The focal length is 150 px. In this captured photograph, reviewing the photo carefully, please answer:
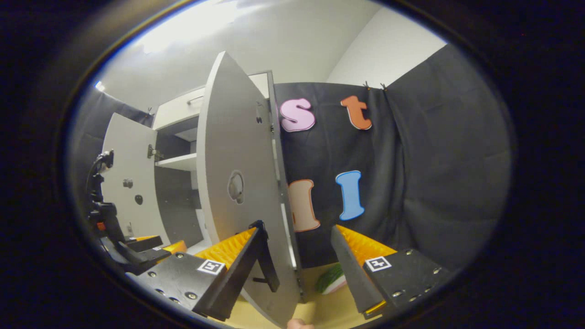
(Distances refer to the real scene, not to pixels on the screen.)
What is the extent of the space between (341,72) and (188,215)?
94.46 inches

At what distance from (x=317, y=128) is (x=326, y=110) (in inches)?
6.19

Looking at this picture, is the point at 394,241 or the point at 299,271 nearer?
the point at 299,271

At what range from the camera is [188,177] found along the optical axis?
620mm

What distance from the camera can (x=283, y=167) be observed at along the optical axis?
0.387 metres

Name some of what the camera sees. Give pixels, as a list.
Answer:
- wooden table (329, 310)

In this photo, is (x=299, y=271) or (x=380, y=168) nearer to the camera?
(x=299, y=271)

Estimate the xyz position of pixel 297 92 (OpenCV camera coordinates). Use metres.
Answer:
(0.028, -0.561, 0.857)

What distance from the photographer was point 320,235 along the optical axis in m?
0.708

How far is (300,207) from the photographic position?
72.0cm

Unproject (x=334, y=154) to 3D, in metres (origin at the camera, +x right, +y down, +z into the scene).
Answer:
(0.226, -0.083, 0.778)

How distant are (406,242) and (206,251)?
1.101 metres

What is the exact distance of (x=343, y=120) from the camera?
817mm

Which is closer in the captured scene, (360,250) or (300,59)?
(360,250)

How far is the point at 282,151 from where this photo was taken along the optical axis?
1.304 ft

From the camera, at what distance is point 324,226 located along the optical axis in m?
0.718

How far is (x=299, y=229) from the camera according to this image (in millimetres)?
699

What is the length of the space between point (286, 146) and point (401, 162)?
0.739 m
